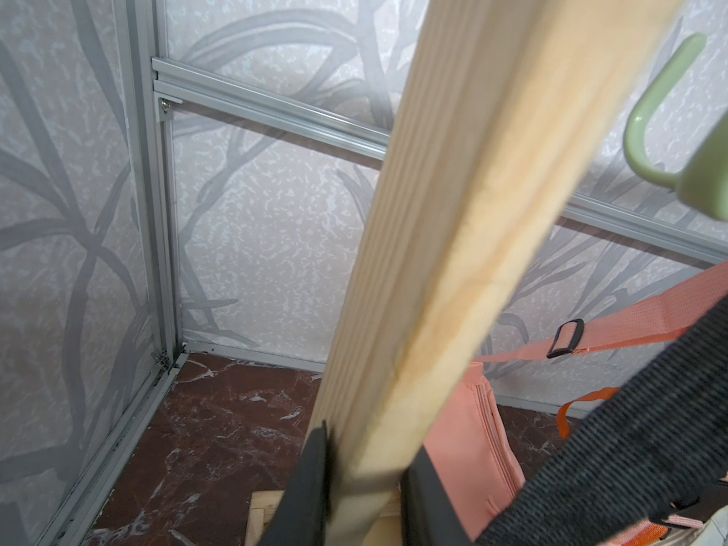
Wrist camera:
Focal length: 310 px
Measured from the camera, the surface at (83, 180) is 30.6 centimeters away.
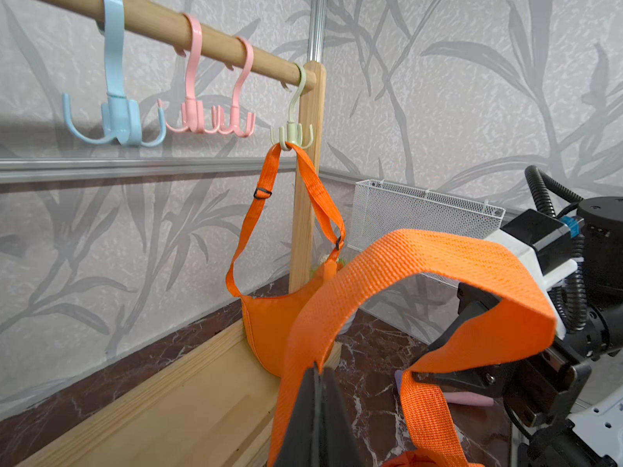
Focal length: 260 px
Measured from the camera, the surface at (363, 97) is 76.4 centimeters away.
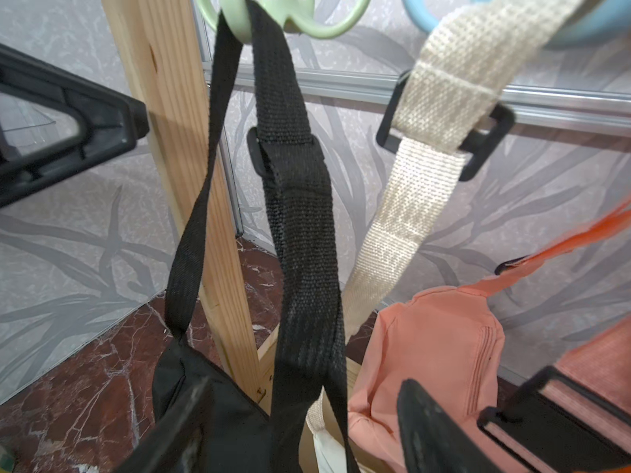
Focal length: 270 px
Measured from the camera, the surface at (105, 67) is 43.9 centimeters away.
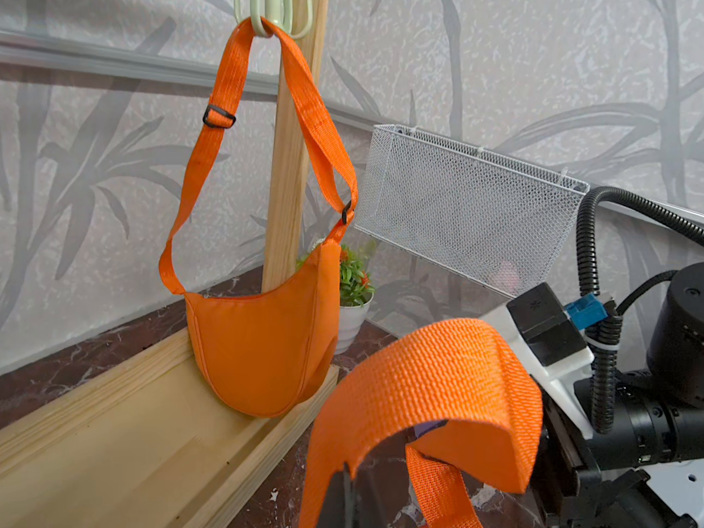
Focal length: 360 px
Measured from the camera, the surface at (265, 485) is 43.7 centimeters away.
